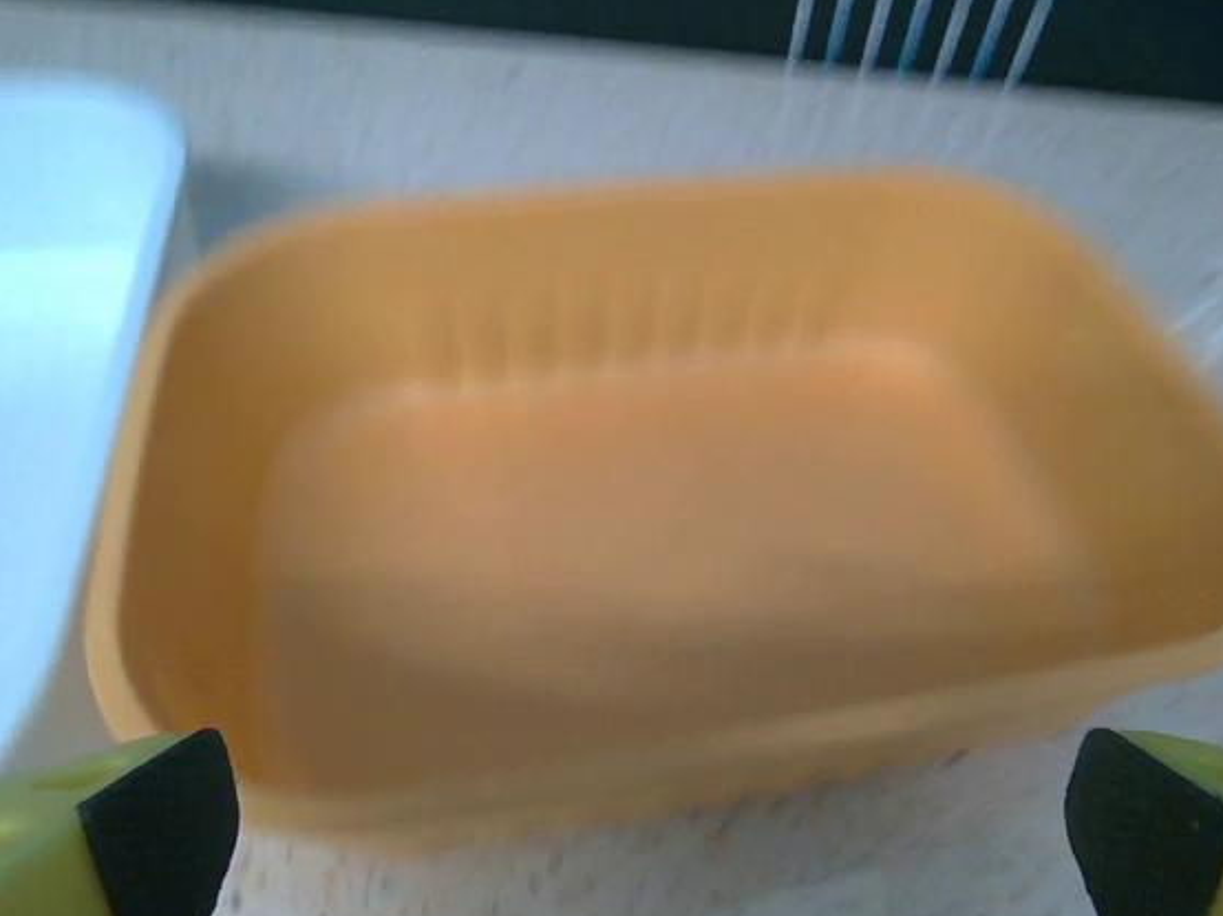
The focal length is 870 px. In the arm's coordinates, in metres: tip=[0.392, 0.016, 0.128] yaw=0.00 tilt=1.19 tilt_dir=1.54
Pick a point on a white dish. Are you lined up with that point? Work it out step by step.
White dish: at (51, 171)
Where the gripper would land, going straight down: below the picture
Gap right in the picture ≈ -0.188 m
Gap up in the picture ≈ 0.219 m
Picture right, in the arm's axes = (cos(yaw), sin(yaw)) = (cos(0.00), sin(0.00)) = (1.000, 0.000)
Picture up, in the arm's axes = (-sin(yaw), cos(yaw)) = (0.000, 1.000)
Move = gap right × picture right + gap up × picture up = -0.188 × (1.000, 0.000) + 0.219 × (0.000, 1.000) = (-0.188, 0.219) m
Goal = tip + move = (0.392, 0.016) + (-0.188, 0.219) = (0.204, 0.235) m
Length of the move = √((-0.188)² + 0.219²) = 0.289 m
Lined up (within 0.02 m)? 0.289 ≥ 0.02, so no
